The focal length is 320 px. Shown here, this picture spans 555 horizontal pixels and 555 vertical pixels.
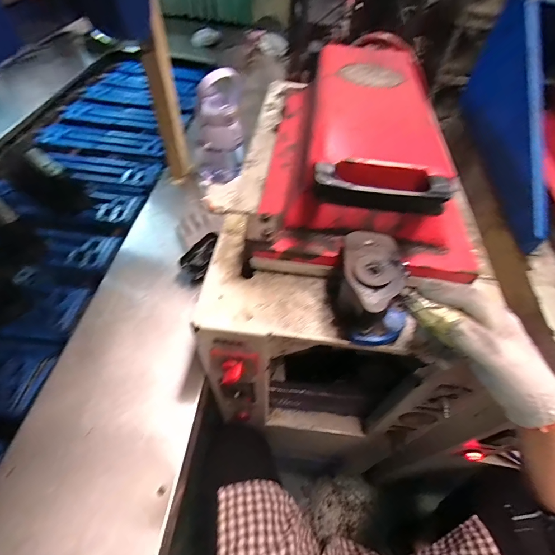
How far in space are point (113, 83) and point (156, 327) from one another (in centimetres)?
106.9

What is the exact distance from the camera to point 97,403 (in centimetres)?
46.7

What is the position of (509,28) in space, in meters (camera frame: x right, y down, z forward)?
(0.452, -0.480, 0.638)

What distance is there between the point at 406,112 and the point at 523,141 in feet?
0.752

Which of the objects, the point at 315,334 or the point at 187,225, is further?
the point at 187,225

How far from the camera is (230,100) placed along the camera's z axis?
28.63 inches

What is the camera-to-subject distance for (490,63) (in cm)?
68.0

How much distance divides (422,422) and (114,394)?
51.0cm

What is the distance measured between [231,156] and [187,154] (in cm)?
10.4

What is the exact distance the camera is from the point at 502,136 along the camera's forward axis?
0.607 meters

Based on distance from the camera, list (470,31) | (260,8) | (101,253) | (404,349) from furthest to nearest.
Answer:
1. (260,8)
2. (470,31)
3. (101,253)
4. (404,349)

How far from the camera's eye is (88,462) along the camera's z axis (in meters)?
0.416

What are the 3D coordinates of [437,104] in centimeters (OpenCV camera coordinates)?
(91.0, -97.1, 185.0)

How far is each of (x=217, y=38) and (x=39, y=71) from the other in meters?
0.699

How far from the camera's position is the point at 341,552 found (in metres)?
0.524

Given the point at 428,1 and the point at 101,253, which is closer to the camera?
the point at 101,253

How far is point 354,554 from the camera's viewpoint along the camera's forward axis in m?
0.536

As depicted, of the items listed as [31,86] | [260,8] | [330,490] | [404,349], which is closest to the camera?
[404,349]

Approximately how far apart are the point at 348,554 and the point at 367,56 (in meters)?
0.904

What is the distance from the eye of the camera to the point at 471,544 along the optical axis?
0.487m

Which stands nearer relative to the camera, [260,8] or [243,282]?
[243,282]

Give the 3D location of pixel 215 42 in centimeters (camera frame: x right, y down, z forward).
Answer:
(-24.8, -94.4, 137.0)

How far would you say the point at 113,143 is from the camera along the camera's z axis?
0.971 metres
